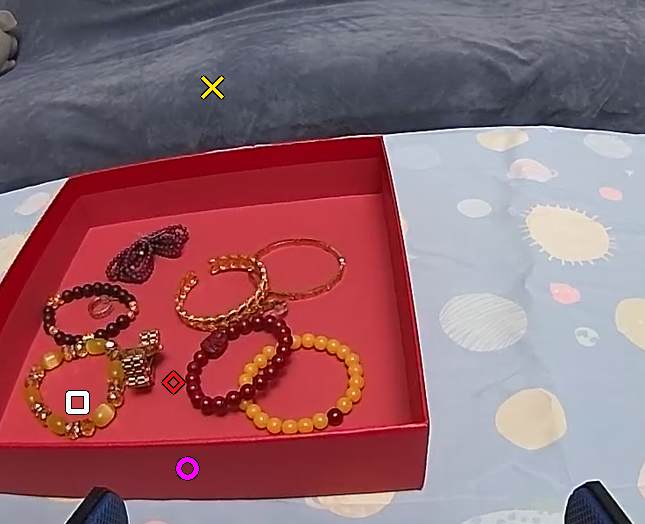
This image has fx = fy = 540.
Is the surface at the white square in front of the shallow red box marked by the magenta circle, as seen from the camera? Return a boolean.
false
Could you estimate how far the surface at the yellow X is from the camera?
Somewhere near 85.5cm.
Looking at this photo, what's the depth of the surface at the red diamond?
Around 28.0cm.
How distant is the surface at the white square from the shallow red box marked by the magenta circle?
Straight line: 10.9cm.
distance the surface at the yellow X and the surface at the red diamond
approx 68.3cm
